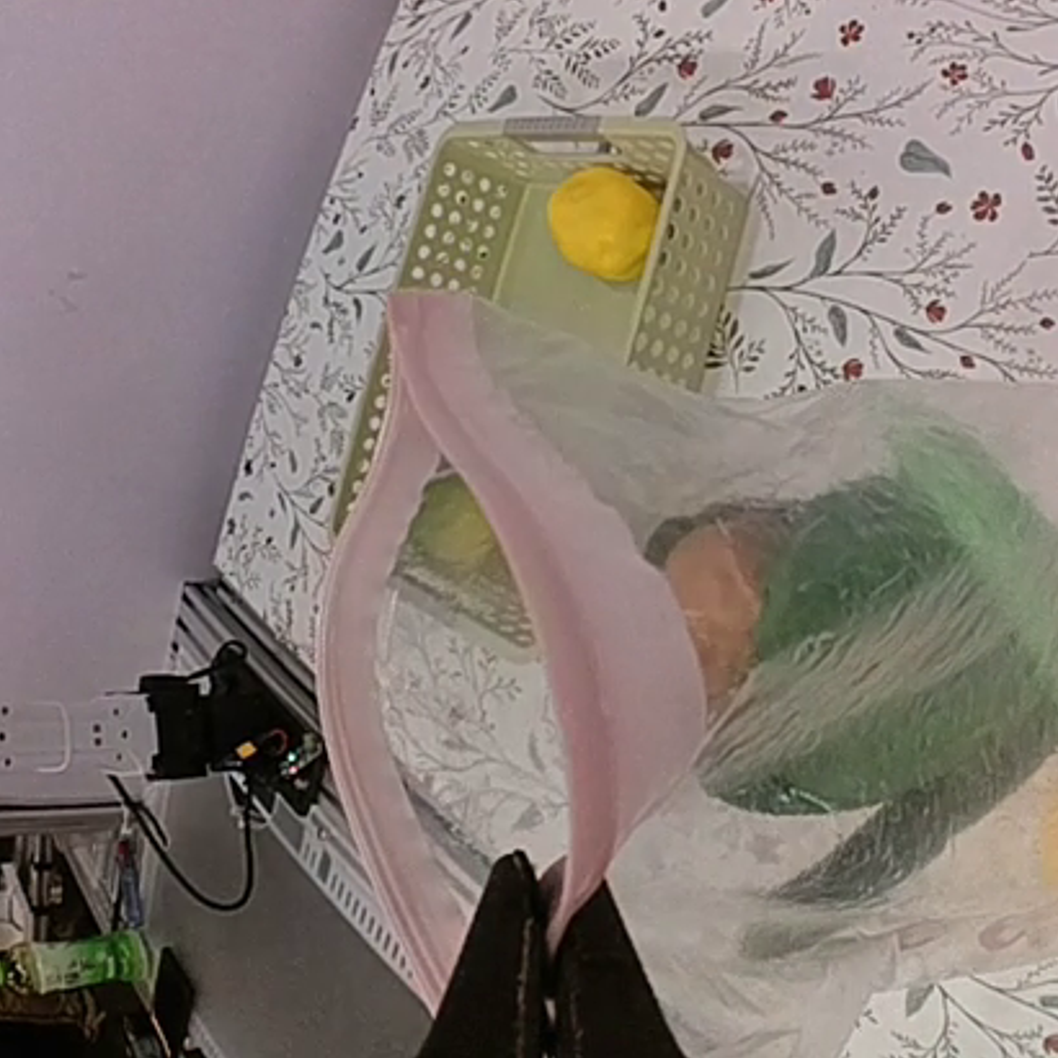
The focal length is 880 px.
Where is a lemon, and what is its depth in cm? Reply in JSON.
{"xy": [602, 215], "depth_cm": 49.2}
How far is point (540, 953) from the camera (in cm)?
7.2
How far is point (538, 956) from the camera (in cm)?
7.1
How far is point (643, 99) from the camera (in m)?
0.556
